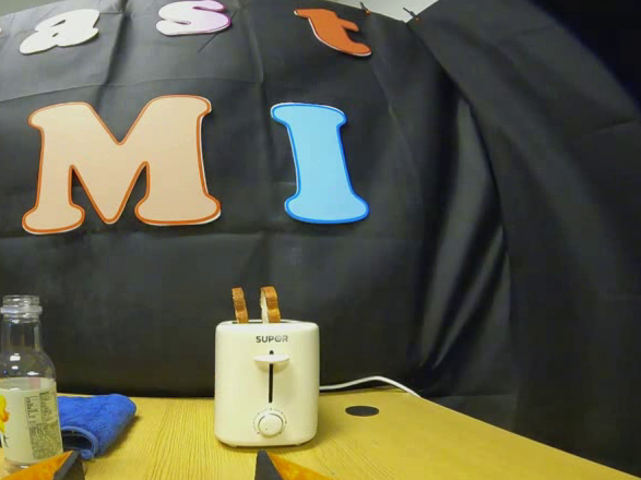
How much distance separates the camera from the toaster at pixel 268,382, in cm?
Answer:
37.8 centimetres
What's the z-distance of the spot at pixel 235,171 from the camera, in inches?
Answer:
26.4 inches
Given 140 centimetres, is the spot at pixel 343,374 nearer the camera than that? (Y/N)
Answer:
Y
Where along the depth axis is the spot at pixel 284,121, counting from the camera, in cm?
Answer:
73.9 centimetres
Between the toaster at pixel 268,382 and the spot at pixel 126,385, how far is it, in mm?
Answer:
357 millimetres
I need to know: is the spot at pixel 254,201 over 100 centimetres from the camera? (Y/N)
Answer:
N
